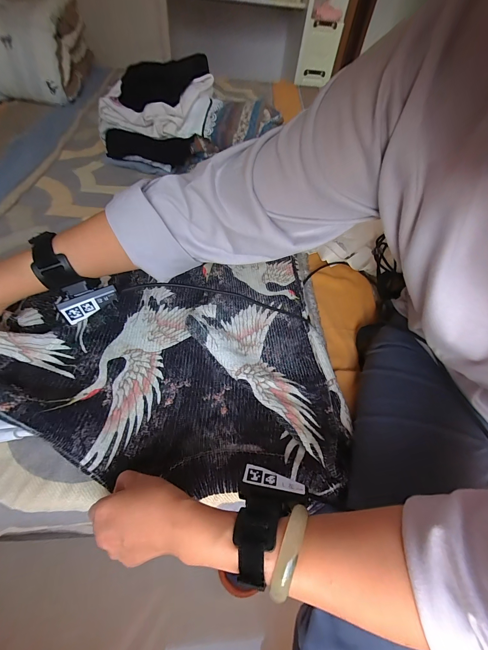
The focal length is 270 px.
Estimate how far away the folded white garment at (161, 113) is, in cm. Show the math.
Endpoints: (98, 109), (210, 105)
Actual span ≈ 28.9 cm
Span in pixels = √((210 - 98)² + (109 - 105)²) = 112 px
Depth = focal length · actual span / span in pixels = 270 · 28.9 / 112 = 69.7 cm
